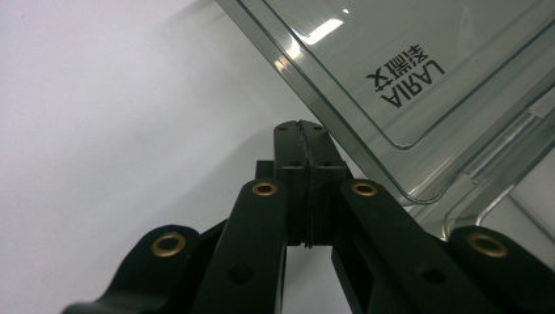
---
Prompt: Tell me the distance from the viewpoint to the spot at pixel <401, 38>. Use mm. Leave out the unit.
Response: 118

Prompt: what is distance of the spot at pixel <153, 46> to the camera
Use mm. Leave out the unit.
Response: 124

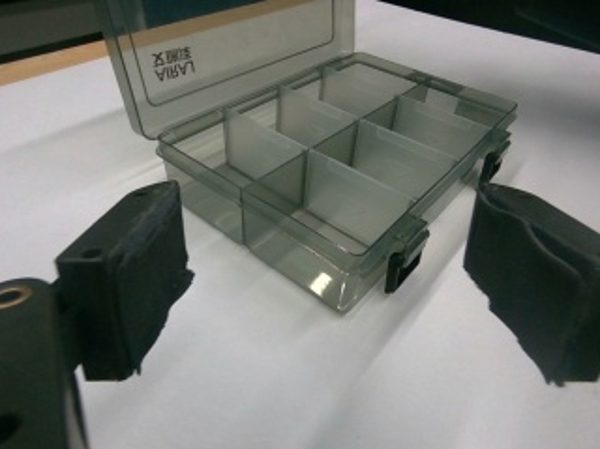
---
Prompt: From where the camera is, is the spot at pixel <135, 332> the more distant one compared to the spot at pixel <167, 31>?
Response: no

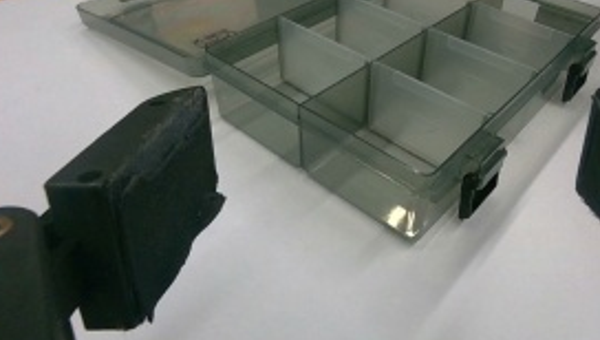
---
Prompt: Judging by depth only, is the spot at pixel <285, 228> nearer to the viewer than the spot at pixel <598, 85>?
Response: yes

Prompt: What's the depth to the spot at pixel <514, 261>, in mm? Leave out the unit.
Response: 189

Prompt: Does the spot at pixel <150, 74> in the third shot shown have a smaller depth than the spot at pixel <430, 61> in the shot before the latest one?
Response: yes

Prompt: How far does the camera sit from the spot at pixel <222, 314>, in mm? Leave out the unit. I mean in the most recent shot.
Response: 180

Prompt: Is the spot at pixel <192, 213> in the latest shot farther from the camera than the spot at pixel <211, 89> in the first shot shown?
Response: no

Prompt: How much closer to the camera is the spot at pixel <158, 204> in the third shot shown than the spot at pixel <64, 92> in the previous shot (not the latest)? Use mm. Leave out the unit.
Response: 250

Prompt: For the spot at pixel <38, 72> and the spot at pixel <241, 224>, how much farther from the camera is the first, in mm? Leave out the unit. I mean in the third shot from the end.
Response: 52

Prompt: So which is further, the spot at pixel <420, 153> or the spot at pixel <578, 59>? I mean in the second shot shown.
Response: spot at pixel <578, 59>

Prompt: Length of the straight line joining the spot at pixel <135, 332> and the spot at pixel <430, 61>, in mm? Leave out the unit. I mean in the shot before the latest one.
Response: 450

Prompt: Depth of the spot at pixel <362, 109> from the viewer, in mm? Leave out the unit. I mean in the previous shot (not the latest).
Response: 292

